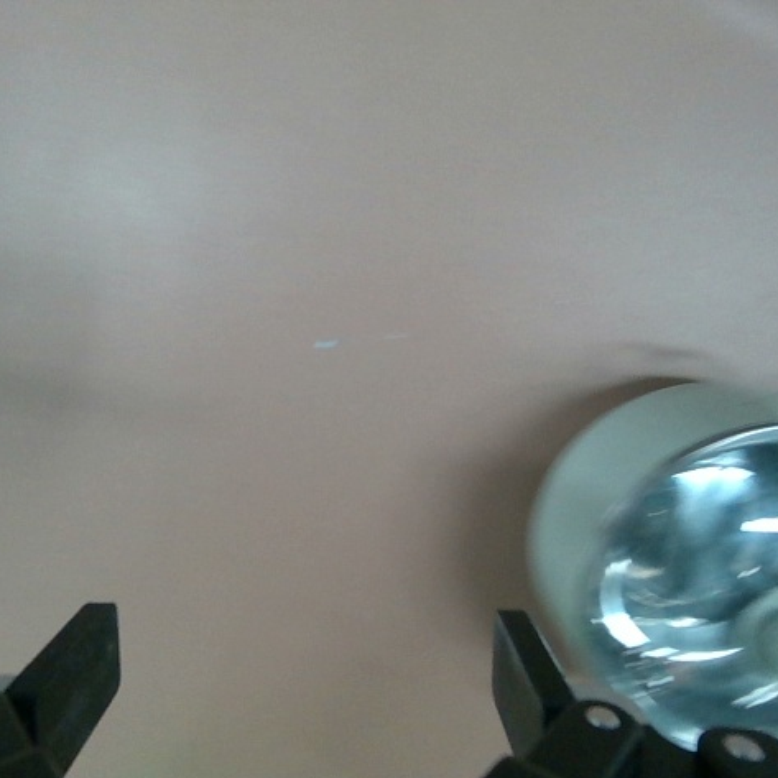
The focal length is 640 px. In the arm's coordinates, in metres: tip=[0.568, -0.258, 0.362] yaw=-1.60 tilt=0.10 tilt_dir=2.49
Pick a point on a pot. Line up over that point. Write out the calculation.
Pot: pixel (721, 576)
Spot straight below the gripper: (360, 402)
Gap right in the picture ≈ 0.241 m
Gap up in the picture ≈ -0.100 m
Picture right, in the arm's axes = (cos(yaw), sin(yaw)) = (cos(-1.60), sin(-1.60)) = (-0.029, -1.000)
Picture up, in the arm's axes = (-sin(yaw), cos(yaw)) = (1.000, -0.029)
Move = gap right · picture right + gap up · picture up = 0.241 · (-0.029, -1.000) + (-0.100) · (1.000, -0.029) = (-0.107, -0.238) m
New position = tip + move = (0.568, -0.258) + (-0.107, -0.238) = (0.461, -0.496) m
Distance to move = √((-0.107)² + (-0.238)²) = 0.261 m
Lined up to begin with (within 0.02 m)? 0.261 ≥ 0.02, so no
